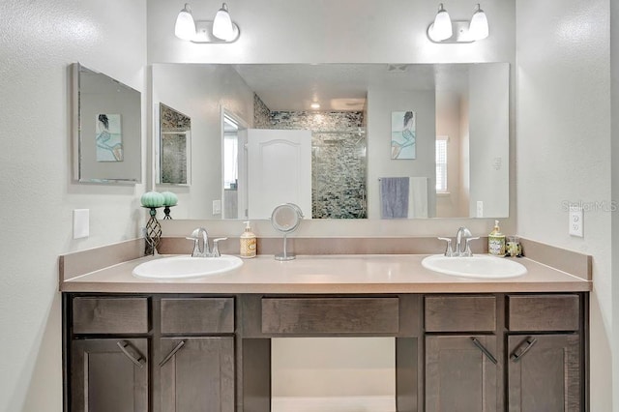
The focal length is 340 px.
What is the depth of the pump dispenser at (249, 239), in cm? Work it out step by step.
Endpoints: (248, 221), (248, 258)
Actual span ≈ 20.1 cm
Span in pixels = 258 - 221 = 37 px
Depth = focal length * actual span / span in pixels = 340 * 20.1 / 37 = 184.7 cm
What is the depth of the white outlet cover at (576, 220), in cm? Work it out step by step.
Endpoints: (576, 206), (576, 237)
Actual span ≈ 12.4 cm
Span in pixels = 237 - 206 = 31 px
Depth = focal length * actual span / span in pixels = 340 * 12.4 / 31 = 136.0 cm
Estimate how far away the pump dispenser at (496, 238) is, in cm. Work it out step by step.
Endpoints: (496, 220), (496, 255)
Actual span ≈ 19.1 cm
Span in pixels = 255 - 220 = 35 px
Depth = focal length * actual span / span in pixels = 340 * 19.1 / 35 = 185.5 cm
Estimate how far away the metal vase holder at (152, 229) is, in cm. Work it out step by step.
Endpoints: (153, 208), (153, 255)
Actual span ≈ 26.4 cm
Span in pixels = 255 - 208 = 47 px
Depth = focal length * actual span / span in pixels = 340 * 26.4 / 47 = 191.0 cm
